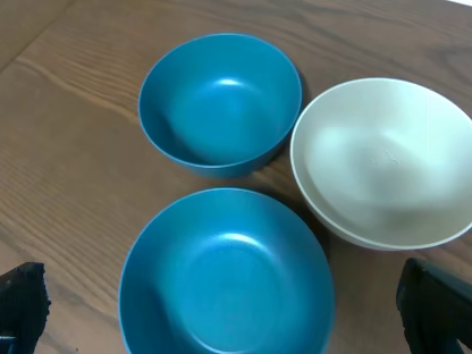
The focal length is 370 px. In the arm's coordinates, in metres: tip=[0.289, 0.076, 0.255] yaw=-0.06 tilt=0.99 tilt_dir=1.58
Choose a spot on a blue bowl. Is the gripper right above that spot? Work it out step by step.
Blue bowl: at (226, 286)
Going straight down, the gripper lands at: (242, 339)
Gap right in the picture ≈ -0.013 m
Gap up in the picture ≈ 0.044 m
Picture right, in the arm's axes = (cos(yaw), sin(yaw)) = (cos(-0.06), sin(-0.06)) = (0.998, -0.060)
Picture up, in the arm's axes = (-sin(yaw), cos(yaw)) = (0.060, 0.998)
Move = gap right × picture right + gap up × picture up = -0.013 × (0.998, -0.060) + 0.044 × (0.060, 0.998) = (-0.010, 0.045) m
Goal = tip + move = (0.289, 0.076) + (-0.010, 0.045) = (0.279, 0.121) m
Distance to move = √((-0.010)² + 0.045²) = 0.046 m
Lined up (within 0.02 m)? 0.046 ≥ 0.02, so no
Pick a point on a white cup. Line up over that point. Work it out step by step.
White cup: at (392, 156)
Going straight down, the gripper lands at: (242, 339)
Gap right in the picture ≈ 0.164 m
Gap up in the picture ≈ 0.173 m
Picture right, in the arm's axes = (cos(yaw), sin(yaw)) = (cos(-0.06), sin(-0.06)) = (0.998, -0.060)
Picture up, in the arm's axes = (-sin(yaw), cos(yaw)) = (0.060, 0.998)
Move = gap right × picture right + gap up × picture up = 0.164 × (0.998, -0.060) + 0.173 × (0.060, 0.998) = (0.174, 0.163) m
Goal = tip + move = (0.289, 0.076) + (0.174, 0.163) = (0.463, 0.239) m
Distance to move = √(0.174² + 0.163²) = 0.238 m
Lined up before moving (within 0.02 m)? 0.238 ≥ 0.02, so no
